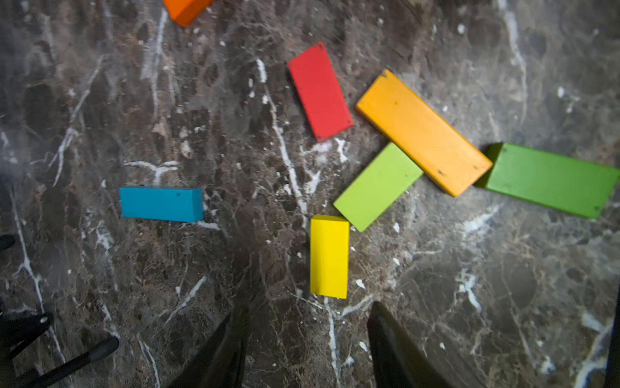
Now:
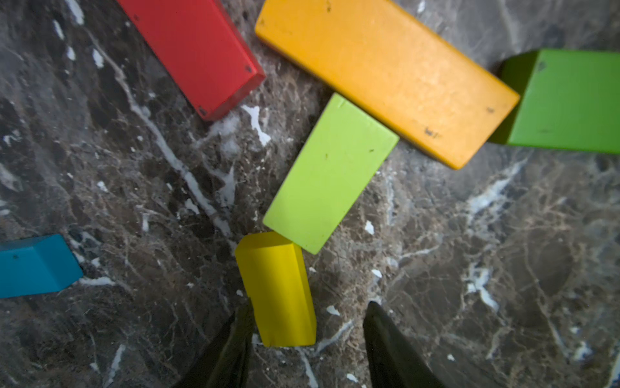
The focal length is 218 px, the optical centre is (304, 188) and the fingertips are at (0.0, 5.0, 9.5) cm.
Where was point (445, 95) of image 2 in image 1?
[451, 155]
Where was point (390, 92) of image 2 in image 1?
[421, 147]
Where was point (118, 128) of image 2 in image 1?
[261, 136]
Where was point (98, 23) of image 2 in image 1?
[272, 83]
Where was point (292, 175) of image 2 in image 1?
[356, 181]
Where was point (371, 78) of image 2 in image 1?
[412, 138]
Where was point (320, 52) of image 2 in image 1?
[387, 121]
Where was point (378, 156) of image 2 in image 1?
[409, 180]
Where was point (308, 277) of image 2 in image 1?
[349, 253]
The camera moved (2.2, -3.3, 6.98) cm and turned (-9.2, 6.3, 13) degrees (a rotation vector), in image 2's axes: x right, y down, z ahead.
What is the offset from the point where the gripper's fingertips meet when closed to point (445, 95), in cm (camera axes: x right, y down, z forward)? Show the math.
In image 1: (451, 155)
Lens distortion: small
With the camera's turn undone = (451, 155) rotated by (9.2, -6.3, -13) degrees = (410, 92)
Shift in x = 410 - 445 = -35 px
Pixels from centre = 410 - 304 = 106 px
Depth = (focal length · move right - pixels from centre · move ahead) / shift = (218 · 2.2 - 106 · 6.98) / (-35) = (479.6 - 739.88) / (-35) = -260.28 / (-35) = 7.4 cm
Right of the camera ≈ 4.8 cm
Down from the camera ≈ -3.0 cm
Offset = (right, down, depth) - fingertips = (4.8, -3.0, 7.4) - (0.0, 5.0, 9.5) = (4.8, -8.0, -2.1) cm
Between the fingers? no
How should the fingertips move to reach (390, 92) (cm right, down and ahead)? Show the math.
In image 1: (421, 147)
Lens distortion: small
With the camera's turn undone = (421, 147) rotated by (9.2, -6.3, -13) degrees = (381, 89)
Shift in x = 381 - 390 = -9 px, too small to triangulate
Depth by eye ≈ 7.8 cm
Right of the camera ≈ 3.1 cm
Down from the camera ≈ -3.2 cm
Offset = (right, down, depth) - fingertips = (3.1, -3.2, 7.8) - (0.0, 5.0, 9.5) = (3.1, -8.2, -1.7) cm
Between the fingers? no
